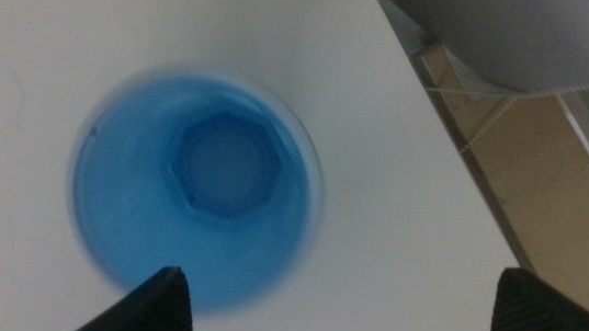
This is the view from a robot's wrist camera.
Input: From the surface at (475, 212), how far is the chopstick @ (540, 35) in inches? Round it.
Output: I can't find the chopstick in this picture.
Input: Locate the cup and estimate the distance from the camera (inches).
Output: (197, 189), 8in
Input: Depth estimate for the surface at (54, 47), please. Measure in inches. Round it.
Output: Approx. 8in.
